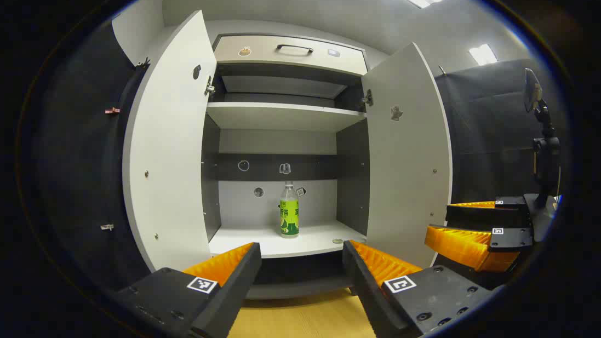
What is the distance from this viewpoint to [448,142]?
240 mm

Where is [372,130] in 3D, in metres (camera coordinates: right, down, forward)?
(0.212, -0.125, 0.470)

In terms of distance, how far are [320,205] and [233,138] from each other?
0.486 meters

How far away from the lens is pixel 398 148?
1.225 feet

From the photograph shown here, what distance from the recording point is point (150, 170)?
17.6 cm

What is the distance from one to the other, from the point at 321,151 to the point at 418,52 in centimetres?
57.2

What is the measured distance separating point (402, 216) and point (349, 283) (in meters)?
0.388

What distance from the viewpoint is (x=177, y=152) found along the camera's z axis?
0.854 ft

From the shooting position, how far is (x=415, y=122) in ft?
1.034

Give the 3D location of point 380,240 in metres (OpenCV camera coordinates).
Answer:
(0.223, 0.232, 0.419)

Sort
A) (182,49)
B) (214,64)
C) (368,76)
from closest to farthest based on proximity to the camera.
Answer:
(182,49)
(214,64)
(368,76)

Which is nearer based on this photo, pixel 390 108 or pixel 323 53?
pixel 390 108

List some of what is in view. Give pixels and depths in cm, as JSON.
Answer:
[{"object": "handle", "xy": [294, 48], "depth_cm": 43.8}, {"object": "green label", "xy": [289, 210], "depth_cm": 54.9}]

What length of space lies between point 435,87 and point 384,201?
347 mm

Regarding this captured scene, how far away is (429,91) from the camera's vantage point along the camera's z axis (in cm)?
25.8

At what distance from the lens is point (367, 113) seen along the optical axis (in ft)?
1.608

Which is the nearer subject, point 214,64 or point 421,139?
point 421,139

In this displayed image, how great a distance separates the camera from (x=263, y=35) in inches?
16.42
